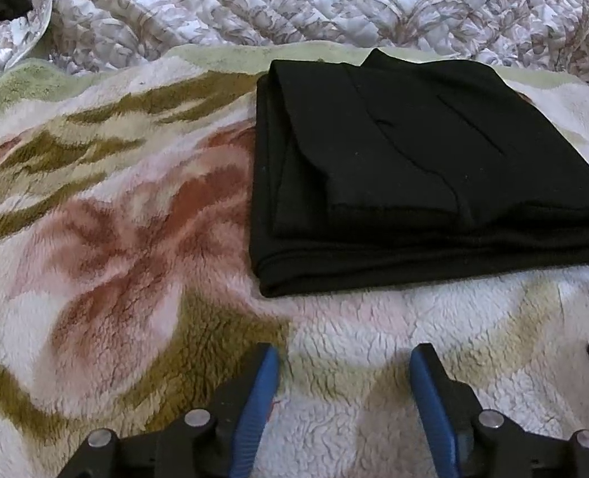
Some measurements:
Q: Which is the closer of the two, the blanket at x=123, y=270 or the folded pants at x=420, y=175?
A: The folded pants.
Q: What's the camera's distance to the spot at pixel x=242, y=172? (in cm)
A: 18.6 cm.
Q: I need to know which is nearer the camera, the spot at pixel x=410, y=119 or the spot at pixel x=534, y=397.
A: The spot at pixel x=534, y=397.
